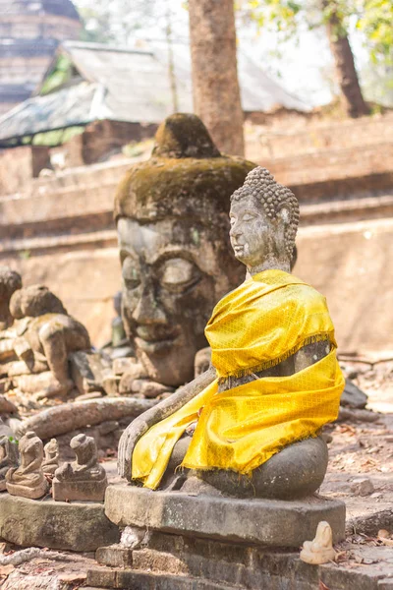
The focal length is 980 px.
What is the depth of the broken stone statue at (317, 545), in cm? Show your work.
Edges: (320, 522), (320, 565)
Actual span ≈ 16.6 cm
Apparent span = 565 − 522 = 43 px
Distance from the camera = focal length × actual span ÷ apparent span = 980 × 16.6 ÷ 43 = 378.3 cm
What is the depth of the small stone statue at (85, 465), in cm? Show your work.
Edges: (79, 433), (79, 501)
Actual span ≈ 33.8 cm
Apparent span = 501 − 433 = 68 px
Distance from the camera = focal length × actual span ÷ apparent span = 980 × 33.8 ÷ 68 = 487.1 cm
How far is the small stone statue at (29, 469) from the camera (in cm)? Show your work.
Edges: (28, 431), (27, 498)
Actual span ≈ 33.9 cm
Apparent span = √((28 − 27)² + (498 − 431)²) = 67 px
Distance from the camera = focal length × actual span ÷ apparent span = 980 × 33.9 ÷ 67 = 495.9 cm
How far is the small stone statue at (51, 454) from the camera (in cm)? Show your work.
Edges: (53, 438), (49, 475)
Actual span ≈ 20.0 cm
Apparent span = √((53 − 49)² + (475 − 438)²) = 37 px
Distance from the camera = focal length × actual span ÷ apparent span = 980 × 20.0 ÷ 37 = 529.7 cm
